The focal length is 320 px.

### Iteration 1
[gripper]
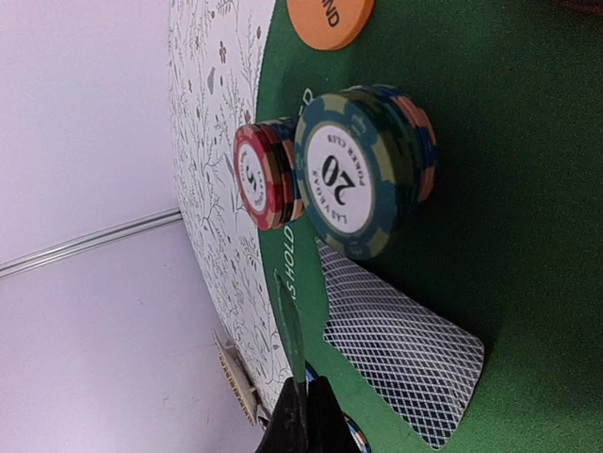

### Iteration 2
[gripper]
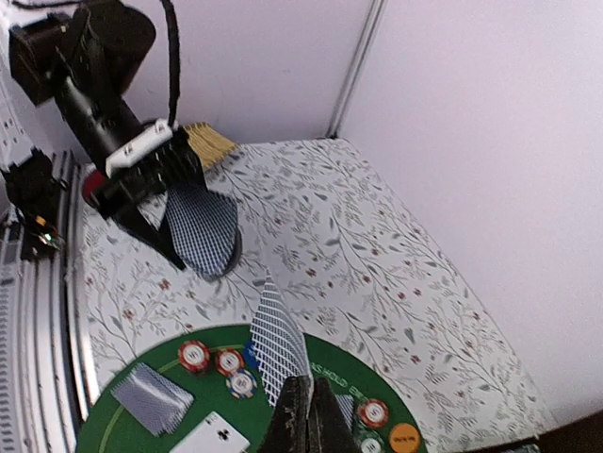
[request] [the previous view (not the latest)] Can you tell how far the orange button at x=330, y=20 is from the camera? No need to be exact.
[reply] 3 inches
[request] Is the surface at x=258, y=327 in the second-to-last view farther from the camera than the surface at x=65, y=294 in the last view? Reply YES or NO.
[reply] NO
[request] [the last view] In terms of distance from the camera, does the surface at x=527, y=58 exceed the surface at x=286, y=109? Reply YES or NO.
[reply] NO
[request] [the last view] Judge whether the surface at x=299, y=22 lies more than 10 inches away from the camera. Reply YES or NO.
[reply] YES
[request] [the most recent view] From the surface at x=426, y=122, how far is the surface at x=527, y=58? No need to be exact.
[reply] 11 inches
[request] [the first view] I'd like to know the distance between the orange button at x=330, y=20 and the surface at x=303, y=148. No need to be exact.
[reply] 2 inches
